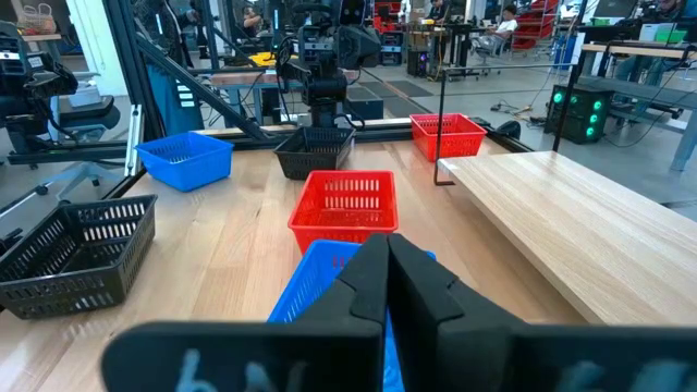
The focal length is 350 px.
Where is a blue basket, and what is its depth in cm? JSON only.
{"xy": [187, 169], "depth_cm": 54.4}
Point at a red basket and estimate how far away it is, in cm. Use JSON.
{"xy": [344, 210], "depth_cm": 47.9}
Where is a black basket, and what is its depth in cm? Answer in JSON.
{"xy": [76, 273], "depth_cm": 29.7}
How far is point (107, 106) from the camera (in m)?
2.293
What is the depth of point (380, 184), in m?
0.472
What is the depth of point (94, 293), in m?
0.313
